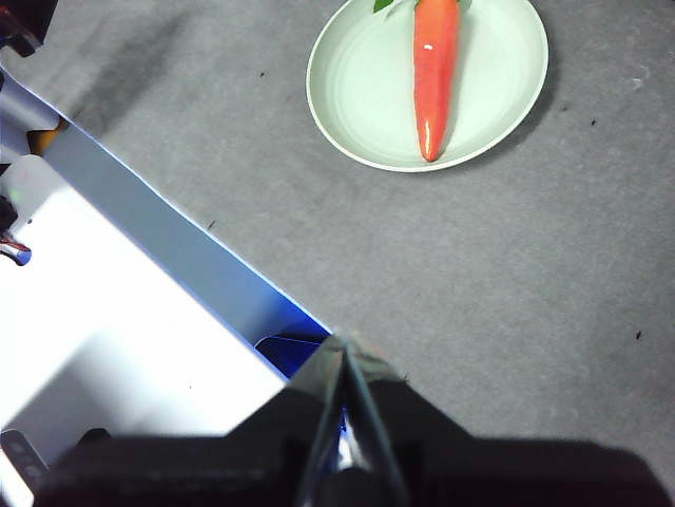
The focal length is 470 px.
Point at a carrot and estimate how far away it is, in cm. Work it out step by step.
Pixel: (435, 72)
Edge pixels: (414, 79), (453, 81)
Size in the image = √((453 - 414)² + (81 - 79)²) = 39 px
True size ≈ 3.2 cm
Distance = focal length · true size / size in the image = 470 · 3.2 / 39 = 38.6 cm
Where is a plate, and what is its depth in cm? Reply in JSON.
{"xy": [359, 74], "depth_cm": 43.1}
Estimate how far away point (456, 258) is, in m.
0.368
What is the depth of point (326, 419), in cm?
9.5
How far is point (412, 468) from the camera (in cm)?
6.4
